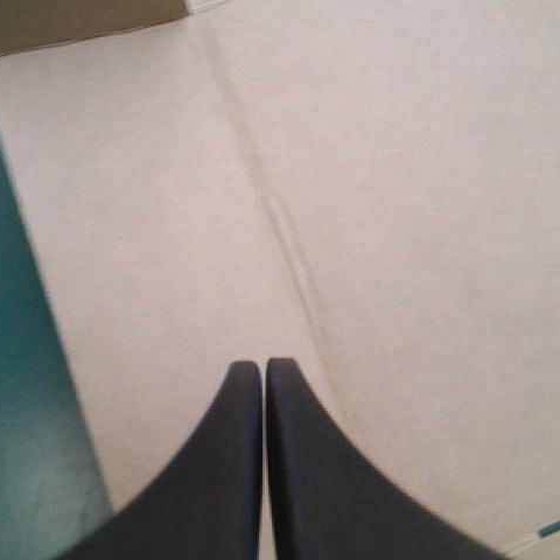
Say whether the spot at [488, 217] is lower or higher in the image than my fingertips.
Higher
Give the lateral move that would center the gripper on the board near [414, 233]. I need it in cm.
7.2 cm right
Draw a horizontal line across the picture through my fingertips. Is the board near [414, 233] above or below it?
Above
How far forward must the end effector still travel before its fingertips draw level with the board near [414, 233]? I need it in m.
About 0.151 m
